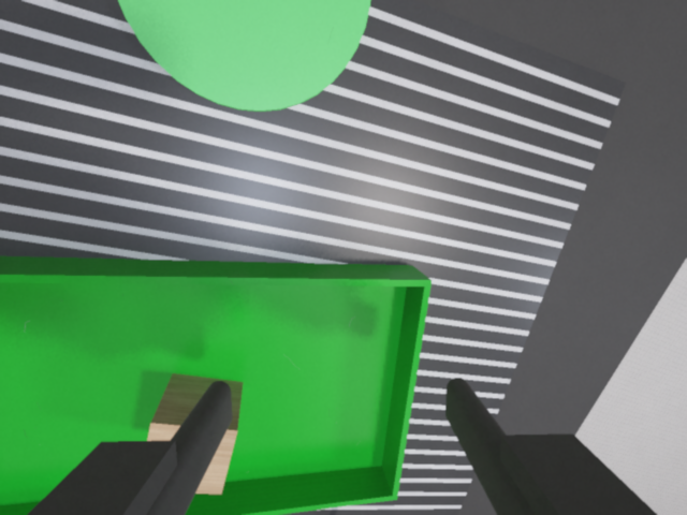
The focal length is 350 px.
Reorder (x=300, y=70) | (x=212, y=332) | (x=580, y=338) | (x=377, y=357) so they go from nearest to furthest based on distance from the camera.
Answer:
1. (x=300, y=70)
2. (x=212, y=332)
3. (x=377, y=357)
4. (x=580, y=338)

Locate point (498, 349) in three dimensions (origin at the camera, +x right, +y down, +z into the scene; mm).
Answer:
(91, 54, 207)

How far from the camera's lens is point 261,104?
0.143 metres

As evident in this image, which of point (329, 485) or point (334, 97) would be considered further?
point (329, 485)

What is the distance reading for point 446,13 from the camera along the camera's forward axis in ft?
0.495

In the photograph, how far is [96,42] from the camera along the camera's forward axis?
0.130 metres

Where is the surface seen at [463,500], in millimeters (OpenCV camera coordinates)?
(80, 163, 237)

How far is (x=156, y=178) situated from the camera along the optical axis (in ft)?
0.480

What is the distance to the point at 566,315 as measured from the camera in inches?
8.36

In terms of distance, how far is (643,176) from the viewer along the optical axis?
196 millimetres

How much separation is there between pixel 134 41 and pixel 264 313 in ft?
0.396

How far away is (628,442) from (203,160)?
2016mm

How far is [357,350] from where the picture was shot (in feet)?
0.606

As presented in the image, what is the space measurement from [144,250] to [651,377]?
6.148 feet

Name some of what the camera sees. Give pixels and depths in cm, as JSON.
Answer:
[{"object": "tray", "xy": [266, 339], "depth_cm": 17.3}]

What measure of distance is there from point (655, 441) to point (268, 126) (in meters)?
2.123

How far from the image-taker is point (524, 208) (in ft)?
0.605

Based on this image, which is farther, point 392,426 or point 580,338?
point 580,338
